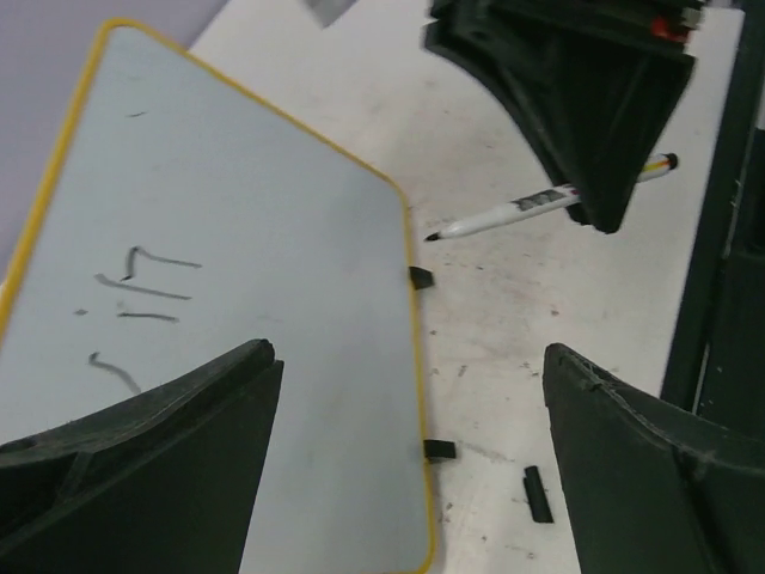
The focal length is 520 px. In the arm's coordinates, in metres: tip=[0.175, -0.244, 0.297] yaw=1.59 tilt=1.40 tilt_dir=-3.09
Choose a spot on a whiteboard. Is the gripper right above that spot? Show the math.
Whiteboard: pixel (214, 238)
Where the gripper would land: (480, 495)
Gap right in the picture ≈ -0.152 m
Gap up in the picture ≈ 0.130 m
Picture right, in the arm's axes = (cos(yaw), sin(yaw)) = (cos(1.59), sin(1.59)) = (-0.019, 1.000)
Picture up, in the arm's axes = (-sin(yaw), cos(yaw)) = (-1.000, -0.019)
Move = gap right × picture right + gap up × picture up = -0.152 × (-0.019, 1.000) + 0.130 × (-1.000, -0.019) = (-0.127, -0.154) m
New position = tip + move = (0.175, -0.244) + (-0.127, -0.154) = (0.048, -0.398) m
Length of the move = √((-0.127)² + (-0.154)²) = 0.200 m
Lined up (within 0.02 m)? 0.200 ≥ 0.02, so no
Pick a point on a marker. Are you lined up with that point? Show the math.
Marker: pixel (556, 197)
Where the gripper would land: (480, 495)
Gap right in the picture ≈ 0.056 m
Gap up in the picture ≈ 0.099 m
Picture right, in the arm's axes = (cos(yaw), sin(yaw)) = (cos(1.59), sin(1.59)) = (-0.019, 1.000)
Picture up, in the arm's axes = (-sin(yaw), cos(yaw)) = (-1.000, -0.019)
Move = gap right × picture right + gap up × picture up = 0.056 × (-0.019, 1.000) + 0.099 × (-1.000, -0.019) = (-0.100, 0.054) m
New position = tip + move = (0.175, -0.244) + (-0.100, 0.054) = (0.075, -0.190) m
Length of the move = √((-0.100)² + 0.054²) = 0.114 m
Lined up (within 0.02 m)? 0.114 ≥ 0.02, so no
